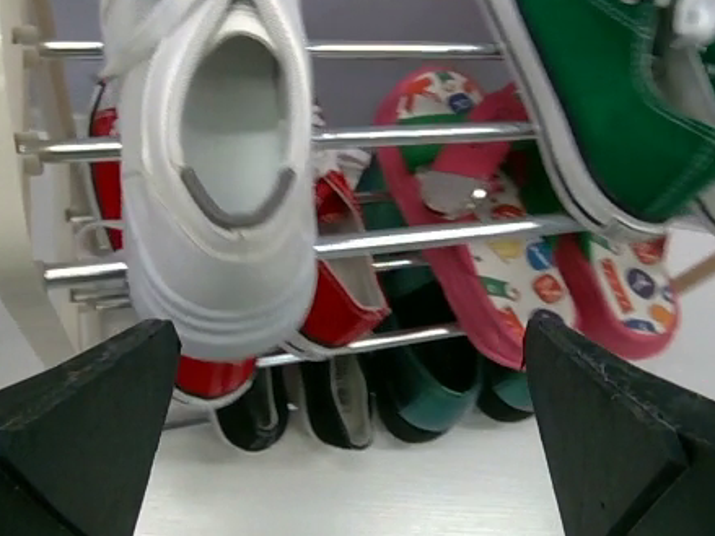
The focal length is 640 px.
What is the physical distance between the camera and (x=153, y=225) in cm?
20.0

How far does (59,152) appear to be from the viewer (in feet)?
0.88

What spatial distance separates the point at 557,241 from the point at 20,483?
0.44 m

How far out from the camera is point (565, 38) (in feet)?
1.03

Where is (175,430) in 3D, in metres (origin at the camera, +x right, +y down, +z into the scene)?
(-0.160, 0.143, 0.565)

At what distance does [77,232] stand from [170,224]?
0.813 feet

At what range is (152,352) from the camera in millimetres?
134

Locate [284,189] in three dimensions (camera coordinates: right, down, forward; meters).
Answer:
(-0.022, -0.024, 0.194)

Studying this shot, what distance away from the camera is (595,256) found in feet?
1.53

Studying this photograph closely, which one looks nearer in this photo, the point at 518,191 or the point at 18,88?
the point at 18,88

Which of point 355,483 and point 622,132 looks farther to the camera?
point 355,483

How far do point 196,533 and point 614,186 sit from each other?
1.433 feet

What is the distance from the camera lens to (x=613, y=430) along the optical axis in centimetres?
9.5

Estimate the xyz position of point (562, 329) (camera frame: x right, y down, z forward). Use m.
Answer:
(0.042, 0.013, 0.129)

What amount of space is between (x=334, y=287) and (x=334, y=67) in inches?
11.24

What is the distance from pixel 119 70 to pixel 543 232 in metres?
0.20

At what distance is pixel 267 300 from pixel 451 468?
449 millimetres

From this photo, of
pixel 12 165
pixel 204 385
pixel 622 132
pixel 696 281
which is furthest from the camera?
pixel 696 281

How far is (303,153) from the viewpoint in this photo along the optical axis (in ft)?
0.68

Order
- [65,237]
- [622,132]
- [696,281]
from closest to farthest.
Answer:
[622,132] → [65,237] → [696,281]

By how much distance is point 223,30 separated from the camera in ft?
0.70

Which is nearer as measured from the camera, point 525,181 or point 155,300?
point 155,300

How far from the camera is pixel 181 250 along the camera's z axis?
0.20 metres
